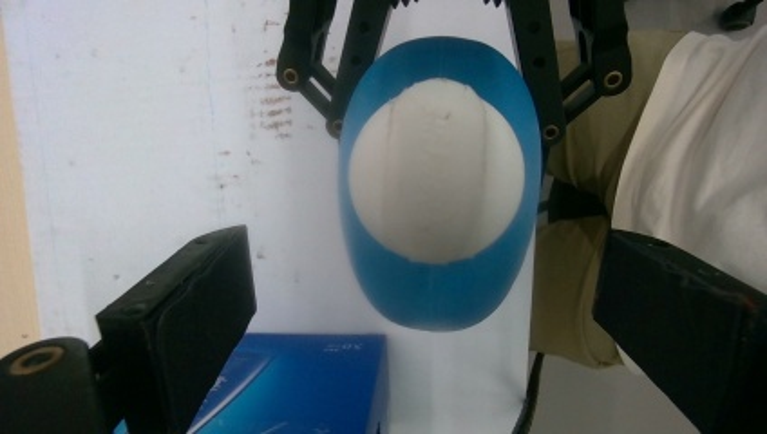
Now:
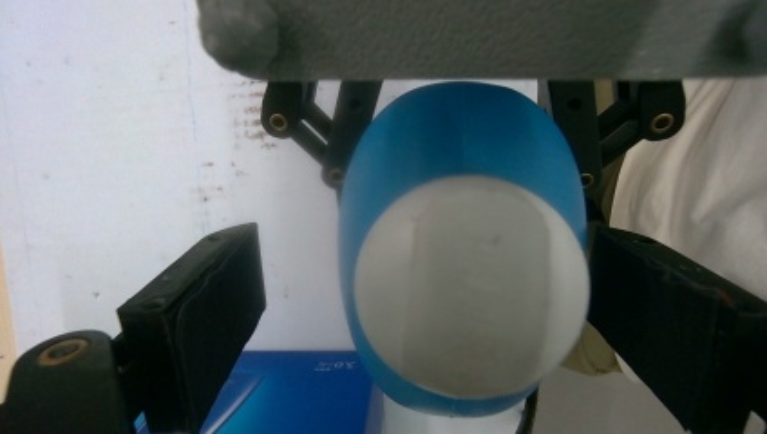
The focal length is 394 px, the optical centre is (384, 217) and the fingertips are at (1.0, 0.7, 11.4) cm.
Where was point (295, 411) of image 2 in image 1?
[305, 386]
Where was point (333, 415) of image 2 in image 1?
[341, 389]
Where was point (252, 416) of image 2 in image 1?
[263, 390]
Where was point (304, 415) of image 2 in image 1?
[313, 389]
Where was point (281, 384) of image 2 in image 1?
[290, 363]
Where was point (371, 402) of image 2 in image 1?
[378, 379]
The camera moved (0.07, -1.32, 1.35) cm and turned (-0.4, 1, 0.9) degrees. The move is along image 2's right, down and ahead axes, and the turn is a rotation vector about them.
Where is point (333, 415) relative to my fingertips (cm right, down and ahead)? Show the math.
In image 1: (341, 389)
Lens distortion: small
Corrected for the turn = (341, 389) rotated by (0.4, -1, -0.9) degrees = (337, 387)
Shift in y = 387 - 415 = -28 px
Pixels from centre = 387 - 217 = 170 px
Depth = (focal length * move down - pixels from centre * move ahead) / shift = (394 * (-1.32) - 170 * 1.35) / (-28) = (-520.08 - 229.5) / (-28) = -749.58 / (-28) = 26.8 cm
Right of the camera = (x - centre x) * depth / focal length = (333 - 384) * 26.8 / 394 = -3.5 cm
Down from the camera = (y - centre y) * depth / focal length = (415 - 217) * 26.8 / 394 = 13.5 cm
Offset = (right, down, depth) - fingertips = (-3.5, 13.5, 26.8) - (1.0, 0.7, 11.4) = (-4.5, 12.8, 15.4) cm
Would closing now pinch that exact spot? no
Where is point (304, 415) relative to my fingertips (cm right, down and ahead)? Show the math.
In image 1: (313, 389)
Lens distortion: small
Corrected for the turn = (313, 389) rotated by (0.4, -1, -0.9) degrees = (309, 387)
Shift in y = 387 - 415 = -28 px
Pixels from centre = 387 - 217 = 170 px
Depth = (focal length * move down - pixels from centre * move ahead) / shift = (394 * (-1.32) - 170 * 1.35) / (-28) = (-520.08 - 229.5) / (-28) = -749.58 / (-28) = 26.8 cm
Right of the camera = (x - centre x) * depth / focal length = (304 - 384) * 26.8 / 394 = -5.4 cm
Down from the camera = (y - centre y) * depth / focal length = (415 - 217) * 26.8 / 394 = 13.5 cm
Offset = (right, down, depth) - fingertips = (-5.4, 13.5, 26.8) - (1.0, 0.7, 11.4) = (-6.4, 12.8, 15.4) cm
Would closing now pinch that exact spot? no
